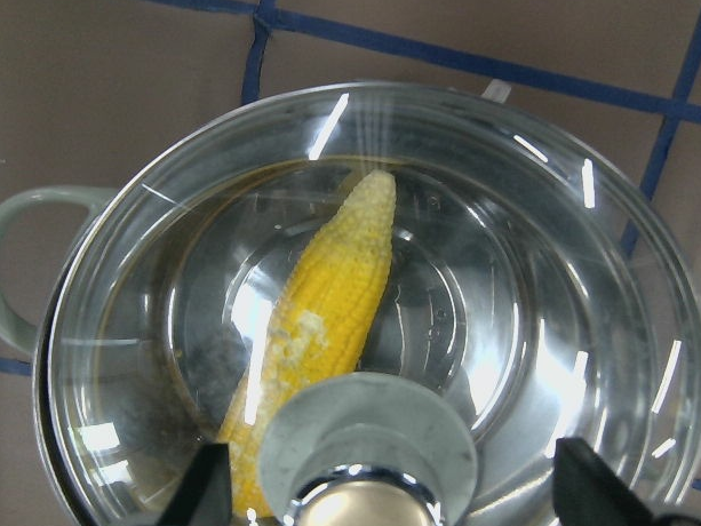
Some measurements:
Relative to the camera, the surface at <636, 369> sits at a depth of 21.1 centimetres.
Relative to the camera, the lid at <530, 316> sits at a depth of 26.0 centimetres.
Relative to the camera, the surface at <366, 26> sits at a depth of 29.1 centimetres.
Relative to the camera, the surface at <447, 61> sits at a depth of 29.6 centimetres.
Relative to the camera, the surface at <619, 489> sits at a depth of 11.6 centimetres.
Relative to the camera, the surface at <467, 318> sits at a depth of 29.2 centimetres.
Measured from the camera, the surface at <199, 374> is 26.9 centimetres away.
